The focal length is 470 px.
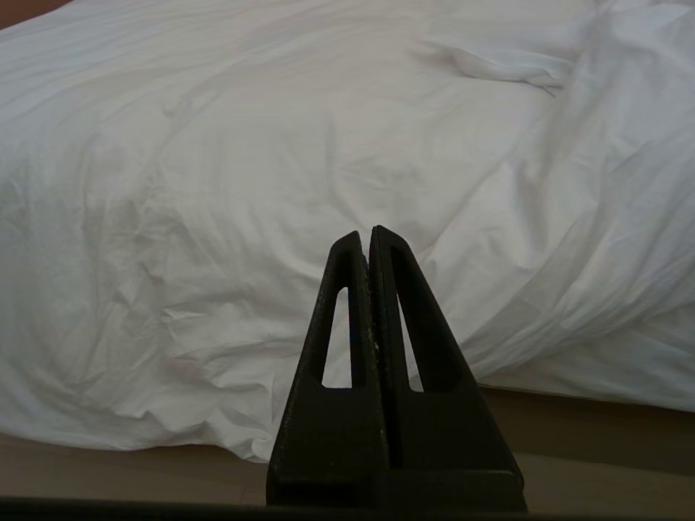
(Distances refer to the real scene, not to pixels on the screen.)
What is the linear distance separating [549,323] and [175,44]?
2.239 ft

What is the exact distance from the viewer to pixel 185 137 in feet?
1.756

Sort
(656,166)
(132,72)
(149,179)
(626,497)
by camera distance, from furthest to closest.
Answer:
1. (626,497)
2. (132,72)
3. (149,179)
4. (656,166)

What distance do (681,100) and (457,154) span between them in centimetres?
20.0

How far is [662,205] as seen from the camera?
1.440ft

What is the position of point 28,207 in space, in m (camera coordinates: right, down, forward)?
(-0.375, -0.063, 0.537)

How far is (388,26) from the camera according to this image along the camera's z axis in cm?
80.7

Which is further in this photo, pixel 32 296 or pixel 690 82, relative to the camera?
pixel 32 296

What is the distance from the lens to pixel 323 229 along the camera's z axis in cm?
48.1

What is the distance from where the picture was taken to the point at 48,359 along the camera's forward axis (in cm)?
58.4

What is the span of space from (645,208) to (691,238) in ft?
0.226

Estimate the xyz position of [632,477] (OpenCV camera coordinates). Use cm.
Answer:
(49.3, 37.6, 82.7)

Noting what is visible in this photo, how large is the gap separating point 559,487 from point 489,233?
62.8cm

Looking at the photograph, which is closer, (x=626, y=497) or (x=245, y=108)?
(x=245, y=108)

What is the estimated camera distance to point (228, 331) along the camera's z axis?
49.1cm

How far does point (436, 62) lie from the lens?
2.202 feet

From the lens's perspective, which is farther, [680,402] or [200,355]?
[680,402]

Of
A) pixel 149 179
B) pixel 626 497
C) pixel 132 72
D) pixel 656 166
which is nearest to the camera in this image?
pixel 656 166

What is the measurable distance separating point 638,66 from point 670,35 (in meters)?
0.043

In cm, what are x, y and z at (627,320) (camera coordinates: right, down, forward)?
(26.6, 5.7, 45.7)

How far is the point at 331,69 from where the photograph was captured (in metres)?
0.633

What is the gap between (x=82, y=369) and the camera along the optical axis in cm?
56.7

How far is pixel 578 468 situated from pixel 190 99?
86.6cm
